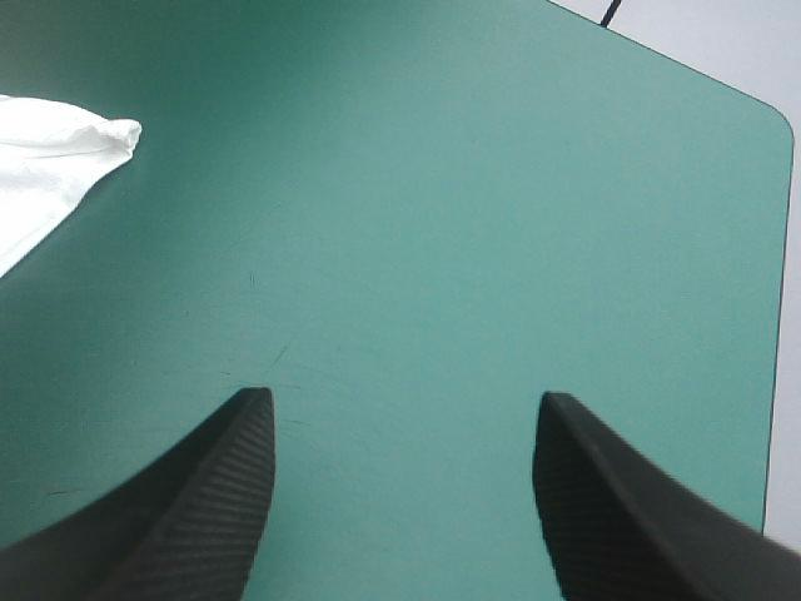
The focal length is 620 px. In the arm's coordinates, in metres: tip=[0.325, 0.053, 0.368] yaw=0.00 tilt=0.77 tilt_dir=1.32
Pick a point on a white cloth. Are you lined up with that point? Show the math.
White cloth: at (59, 147)
Going straight down, the gripper lands at: (285, 491)
Gap right in the picture ≈ -0.168 m
Gap up in the picture ≈ 0.209 m
Picture right, in the arm's axes = (cos(yaw), sin(yaw)) = (cos(0.00), sin(0.00)) = (1.000, 0.000)
Picture up, in the arm's axes = (-sin(yaw), cos(yaw)) = (0.000, 1.000)
Move = gap right × picture right + gap up × picture up = -0.168 × (1.000, 0.000) + 0.209 × (0.000, 1.000) = (-0.168, 0.209) m
Goal = tip + move = (0.325, 0.053) + (-0.168, 0.209) = (0.157, 0.262) m
Distance to move = √((-0.168)² + 0.209²) = 0.268 m
Lined up (within 0.02 m)? 0.268 ≥ 0.02, so no
